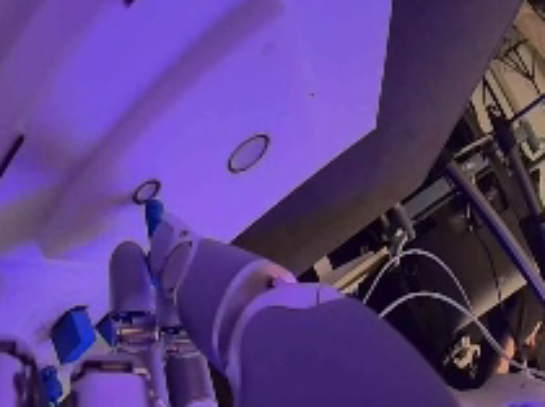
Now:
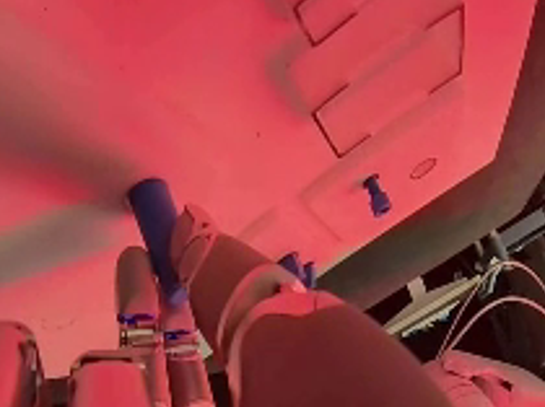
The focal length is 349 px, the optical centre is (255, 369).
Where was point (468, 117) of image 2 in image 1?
[319, 66]
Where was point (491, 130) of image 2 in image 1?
[367, 86]
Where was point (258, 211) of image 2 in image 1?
out of view
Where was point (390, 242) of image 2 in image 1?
[252, 245]
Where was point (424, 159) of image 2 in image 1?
[252, 137]
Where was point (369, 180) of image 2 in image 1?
[153, 189]
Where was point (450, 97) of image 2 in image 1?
[266, 27]
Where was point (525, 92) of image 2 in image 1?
[415, 25]
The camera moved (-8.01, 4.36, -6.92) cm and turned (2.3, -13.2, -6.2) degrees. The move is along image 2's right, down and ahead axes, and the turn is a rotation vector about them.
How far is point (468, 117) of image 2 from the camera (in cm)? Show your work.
In image 1: (319, 66)
Lens distortion: too large to triangulate
Depth by eye ≈ 19.3 cm
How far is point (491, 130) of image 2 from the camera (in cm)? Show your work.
In image 1: (367, 86)
Lens distortion: too large to triangulate
Depth by eye ≈ 22.4 cm
